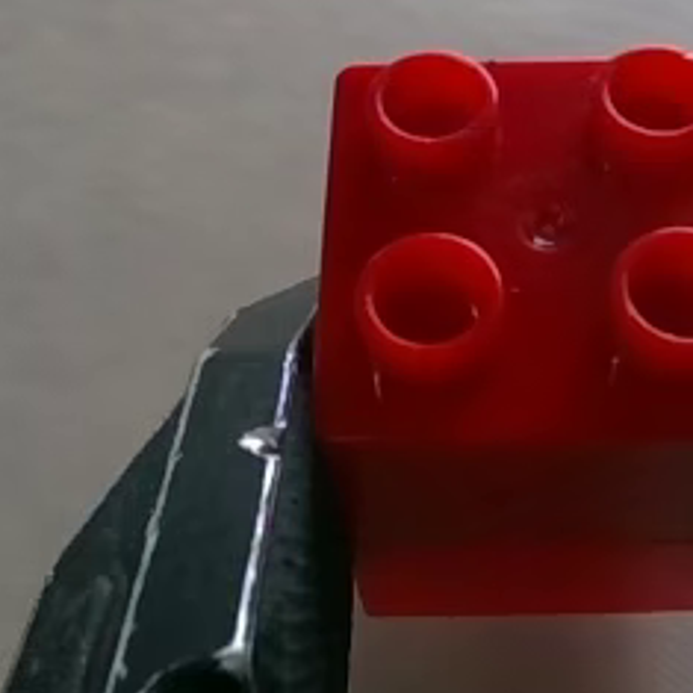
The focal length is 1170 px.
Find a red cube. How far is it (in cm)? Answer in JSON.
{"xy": [549, 328], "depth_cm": 7.5}
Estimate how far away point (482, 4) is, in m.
0.161
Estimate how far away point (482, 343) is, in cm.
7.1
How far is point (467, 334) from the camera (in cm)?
7.1
